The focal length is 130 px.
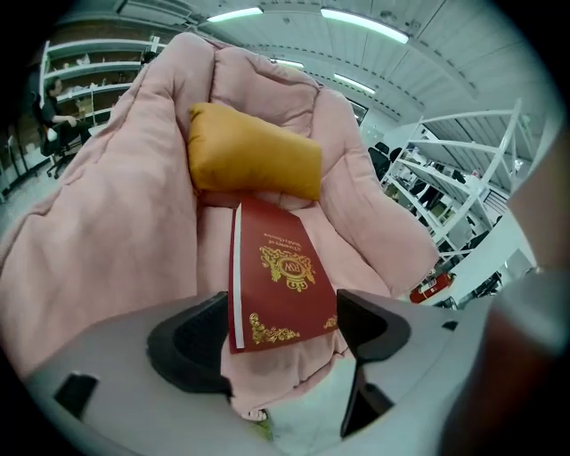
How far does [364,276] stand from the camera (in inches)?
11.04

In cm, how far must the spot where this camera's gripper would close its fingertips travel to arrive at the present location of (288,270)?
8.4

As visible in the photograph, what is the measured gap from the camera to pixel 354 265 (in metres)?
0.30

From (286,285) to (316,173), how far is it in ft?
0.98

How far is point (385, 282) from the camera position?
0.886 ft

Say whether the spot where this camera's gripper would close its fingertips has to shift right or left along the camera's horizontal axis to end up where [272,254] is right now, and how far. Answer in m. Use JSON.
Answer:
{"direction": "left", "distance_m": 0.028}

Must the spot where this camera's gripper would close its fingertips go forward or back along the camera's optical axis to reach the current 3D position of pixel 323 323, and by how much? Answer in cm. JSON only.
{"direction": "forward", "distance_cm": 4.7}

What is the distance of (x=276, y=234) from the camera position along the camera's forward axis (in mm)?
241

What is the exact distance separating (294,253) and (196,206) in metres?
0.20

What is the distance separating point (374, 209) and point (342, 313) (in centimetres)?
29.4

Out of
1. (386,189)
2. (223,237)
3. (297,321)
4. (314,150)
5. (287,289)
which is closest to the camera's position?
(297,321)

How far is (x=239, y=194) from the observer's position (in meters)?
0.28

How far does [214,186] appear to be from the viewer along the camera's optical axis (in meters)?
0.23

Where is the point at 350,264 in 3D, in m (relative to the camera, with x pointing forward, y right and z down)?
(0.302, 0.158, 0.091)

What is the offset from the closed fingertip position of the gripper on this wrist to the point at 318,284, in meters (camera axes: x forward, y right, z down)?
(0.098, 0.046, 0.040)

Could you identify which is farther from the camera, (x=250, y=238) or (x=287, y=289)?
(x=250, y=238)

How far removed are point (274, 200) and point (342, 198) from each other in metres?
0.19

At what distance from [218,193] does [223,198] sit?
1.6 cm

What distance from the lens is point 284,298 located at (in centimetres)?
15.7

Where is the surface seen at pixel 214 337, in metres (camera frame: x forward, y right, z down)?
(0.075, -0.052, 0.081)

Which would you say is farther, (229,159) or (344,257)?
(344,257)

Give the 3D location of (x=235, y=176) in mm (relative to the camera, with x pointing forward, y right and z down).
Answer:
(237, -94, -96)

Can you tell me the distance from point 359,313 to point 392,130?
601.3 cm

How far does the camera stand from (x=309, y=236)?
34.8cm

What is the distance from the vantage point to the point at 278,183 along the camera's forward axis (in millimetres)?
303

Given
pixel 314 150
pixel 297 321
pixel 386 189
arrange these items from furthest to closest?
pixel 386 189 → pixel 314 150 → pixel 297 321

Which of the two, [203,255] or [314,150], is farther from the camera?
[314,150]
